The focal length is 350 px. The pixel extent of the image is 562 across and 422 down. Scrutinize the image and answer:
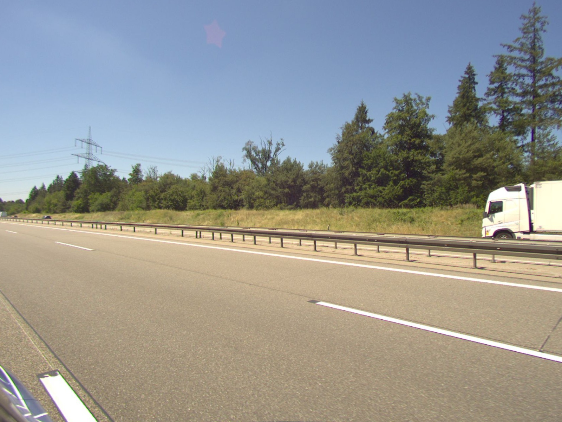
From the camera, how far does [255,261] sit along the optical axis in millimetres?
11228

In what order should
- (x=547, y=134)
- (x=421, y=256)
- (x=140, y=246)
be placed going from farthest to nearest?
(x=547, y=134), (x=140, y=246), (x=421, y=256)

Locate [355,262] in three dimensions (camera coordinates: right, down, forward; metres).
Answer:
(2.27, 1.52, 10.53)

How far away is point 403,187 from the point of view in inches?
2029

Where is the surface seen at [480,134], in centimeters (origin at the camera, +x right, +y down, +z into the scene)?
(2899, -1072, 5009)

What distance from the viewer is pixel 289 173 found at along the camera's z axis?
75.0 meters

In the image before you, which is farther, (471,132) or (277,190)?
(277,190)

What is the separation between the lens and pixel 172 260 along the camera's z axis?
11370 mm

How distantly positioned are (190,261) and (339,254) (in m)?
5.39

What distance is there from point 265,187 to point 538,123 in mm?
49792

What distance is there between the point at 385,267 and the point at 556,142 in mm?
47703

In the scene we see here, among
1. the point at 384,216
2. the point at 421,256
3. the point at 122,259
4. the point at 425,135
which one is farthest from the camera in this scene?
the point at 425,135

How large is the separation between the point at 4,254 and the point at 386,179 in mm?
46106

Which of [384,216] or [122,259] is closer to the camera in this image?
[122,259]

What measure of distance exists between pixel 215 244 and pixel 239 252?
3.97 metres

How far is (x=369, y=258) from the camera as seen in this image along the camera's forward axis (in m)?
11.9

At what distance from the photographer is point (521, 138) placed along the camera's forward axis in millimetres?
62431

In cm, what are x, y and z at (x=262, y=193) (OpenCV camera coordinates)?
(-401, -383, 7815)

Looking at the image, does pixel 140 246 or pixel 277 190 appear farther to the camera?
pixel 277 190

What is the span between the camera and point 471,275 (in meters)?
8.32

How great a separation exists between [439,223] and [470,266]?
25.2 m

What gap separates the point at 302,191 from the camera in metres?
73.0

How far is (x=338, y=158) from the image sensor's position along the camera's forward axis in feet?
184
